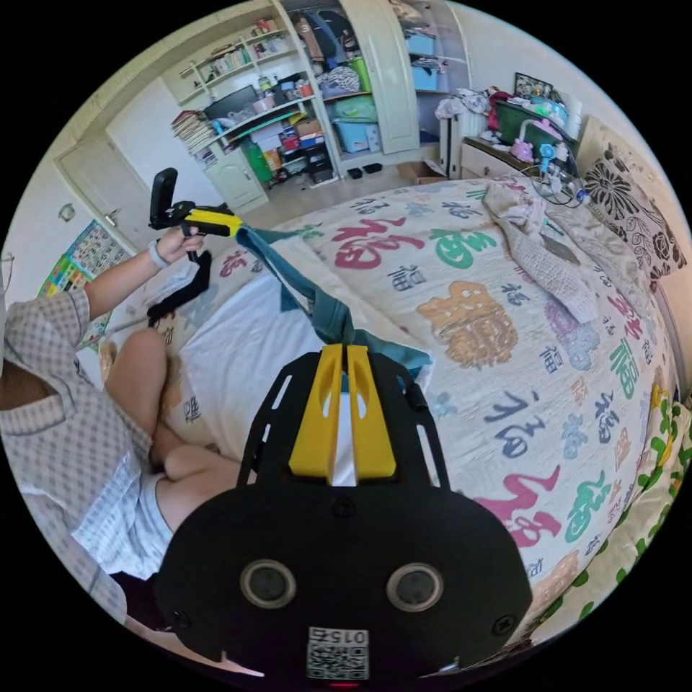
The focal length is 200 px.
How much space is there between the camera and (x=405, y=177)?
1.280 meters

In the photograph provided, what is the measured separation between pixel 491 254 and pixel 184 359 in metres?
0.905

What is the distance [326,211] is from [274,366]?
0.572m

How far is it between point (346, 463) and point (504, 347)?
360 mm

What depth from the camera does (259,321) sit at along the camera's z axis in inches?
17.96

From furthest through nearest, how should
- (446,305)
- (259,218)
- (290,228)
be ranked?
(259,218), (290,228), (446,305)

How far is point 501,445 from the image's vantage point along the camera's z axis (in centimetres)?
25.9

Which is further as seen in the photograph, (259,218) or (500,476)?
(259,218)

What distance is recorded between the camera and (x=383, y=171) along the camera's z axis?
61.16 inches

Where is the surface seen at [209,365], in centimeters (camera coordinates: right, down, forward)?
(-35.2, 3.7, 44.7)

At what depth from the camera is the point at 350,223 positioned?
0.548m

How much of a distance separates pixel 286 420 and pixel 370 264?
18.05 inches

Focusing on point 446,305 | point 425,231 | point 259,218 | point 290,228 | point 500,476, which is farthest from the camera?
point 259,218

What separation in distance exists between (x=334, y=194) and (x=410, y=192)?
1292 mm

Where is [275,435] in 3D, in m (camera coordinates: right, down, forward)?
(-0.026, 0.031, 0.068)

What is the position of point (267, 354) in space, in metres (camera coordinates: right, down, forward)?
(-0.170, 0.008, 0.415)

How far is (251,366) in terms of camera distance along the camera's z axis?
41.3 cm

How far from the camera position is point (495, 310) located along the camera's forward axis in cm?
35.5

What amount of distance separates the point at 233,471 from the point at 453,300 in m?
0.556

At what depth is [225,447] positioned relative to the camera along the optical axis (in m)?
0.353

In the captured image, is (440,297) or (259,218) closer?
(440,297)

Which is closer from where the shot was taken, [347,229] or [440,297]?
[440,297]

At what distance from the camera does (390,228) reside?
50.3cm
